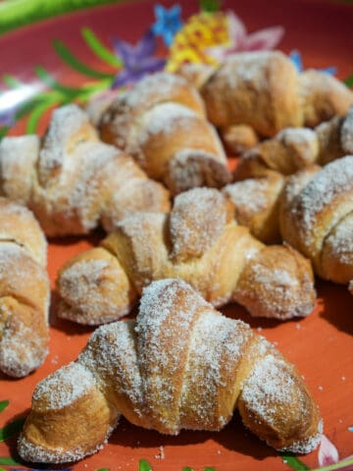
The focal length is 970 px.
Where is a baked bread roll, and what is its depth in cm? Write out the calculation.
Position in the image: (171, 383)
Edge pixels: (32, 397), (294, 371)
Span in the image = sqrt((294 - 32)**2 + (397 - 371)**2) = 263 px
True span ~ 8.8 cm
Distance from the camera = focal length * true span / span in the image = 970 * 8.8 / 263 = 32.5 cm
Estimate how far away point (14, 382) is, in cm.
36.2
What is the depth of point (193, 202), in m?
0.365
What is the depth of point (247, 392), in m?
0.323
